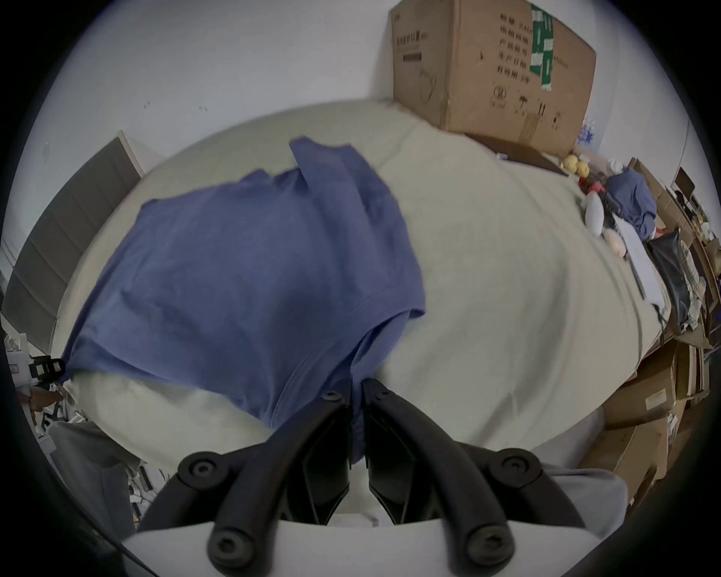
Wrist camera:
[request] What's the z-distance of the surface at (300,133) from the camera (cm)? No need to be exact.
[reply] From the lens, the surface at (300,133) is about 42 centimetres away.
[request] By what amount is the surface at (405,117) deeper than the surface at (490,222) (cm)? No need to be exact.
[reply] The front-to-back separation from the surface at (490,222) back to the surface at (405,117) is 27 centimetres.
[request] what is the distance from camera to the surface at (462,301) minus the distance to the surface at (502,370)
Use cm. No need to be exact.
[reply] The range offset of the surface at (462,301) beyond the surface at (502,370) is 3 centimetres.
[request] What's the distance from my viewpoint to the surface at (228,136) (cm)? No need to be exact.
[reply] The distance between the lens and the surface at (228,136) is 55 centimetres.
